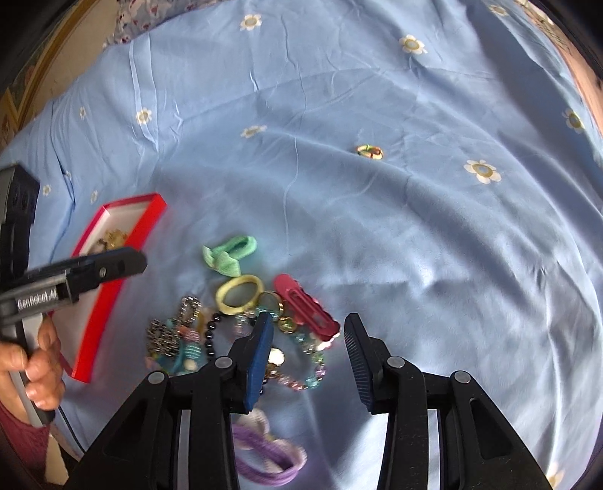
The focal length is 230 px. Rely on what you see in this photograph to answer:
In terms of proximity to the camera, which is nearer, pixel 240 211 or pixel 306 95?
pixel 240 211

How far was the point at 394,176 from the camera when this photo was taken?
18.3 cm

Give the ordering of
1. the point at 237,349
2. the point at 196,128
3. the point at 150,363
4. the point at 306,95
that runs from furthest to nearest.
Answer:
1. the point at 196,128
2. the point at 306,95
3. the point at 150,363
4. the point at 237,349

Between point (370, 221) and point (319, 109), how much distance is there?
0.246m

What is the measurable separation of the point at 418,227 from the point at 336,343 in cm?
10.4

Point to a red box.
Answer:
(107, 308)

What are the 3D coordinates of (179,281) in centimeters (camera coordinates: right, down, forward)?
(-12.4, 2.2, 20.2)

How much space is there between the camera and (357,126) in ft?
0.886

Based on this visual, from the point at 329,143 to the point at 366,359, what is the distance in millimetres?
256

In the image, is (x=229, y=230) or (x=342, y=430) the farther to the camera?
(x=229, y=230)

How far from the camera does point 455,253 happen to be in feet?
0.472

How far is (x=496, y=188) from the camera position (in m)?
0.168

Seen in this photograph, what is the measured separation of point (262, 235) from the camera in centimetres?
20.2

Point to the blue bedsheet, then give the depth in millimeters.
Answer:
(377, 211), 178 millimeters

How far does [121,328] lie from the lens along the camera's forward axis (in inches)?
7.24

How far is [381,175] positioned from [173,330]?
0.747 feet

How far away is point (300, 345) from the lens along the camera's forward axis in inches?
5.52

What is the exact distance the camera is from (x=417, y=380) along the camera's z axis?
65 millimetres

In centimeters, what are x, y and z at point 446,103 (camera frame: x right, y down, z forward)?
(22.1, -24.5, 25.5)
